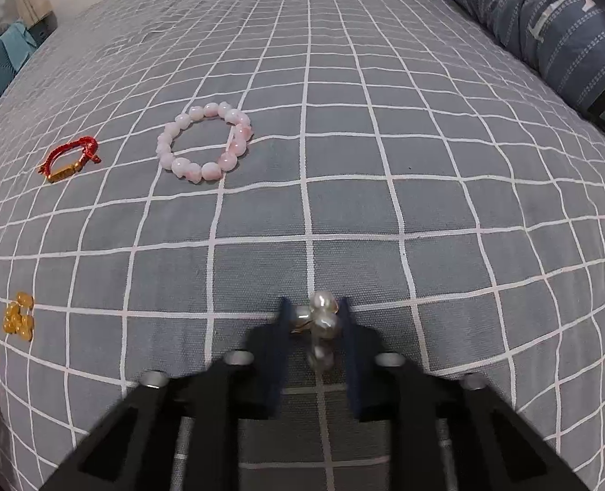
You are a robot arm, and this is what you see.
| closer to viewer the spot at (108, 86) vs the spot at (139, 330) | the spot at (139, 330) |
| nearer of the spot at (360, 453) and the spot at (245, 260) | the spot at (360, 453) |
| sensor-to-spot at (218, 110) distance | 7.2 inches |
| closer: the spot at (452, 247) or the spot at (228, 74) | the spot at (452, 247) |
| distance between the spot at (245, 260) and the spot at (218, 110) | 4.9 inches |
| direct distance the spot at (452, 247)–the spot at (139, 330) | 6.8 inches |
